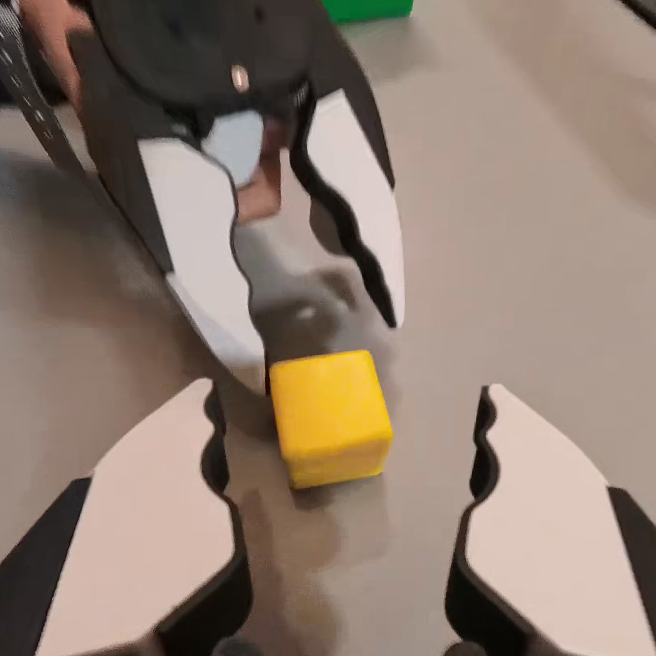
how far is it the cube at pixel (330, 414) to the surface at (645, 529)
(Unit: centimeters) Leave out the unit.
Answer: 10.8
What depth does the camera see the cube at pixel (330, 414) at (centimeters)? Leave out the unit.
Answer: 16.4
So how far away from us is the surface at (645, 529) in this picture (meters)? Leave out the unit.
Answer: 0.072
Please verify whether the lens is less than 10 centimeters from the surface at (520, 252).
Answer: no
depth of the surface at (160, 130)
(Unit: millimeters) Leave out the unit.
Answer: 163
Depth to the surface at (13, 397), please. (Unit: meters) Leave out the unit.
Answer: 0.215
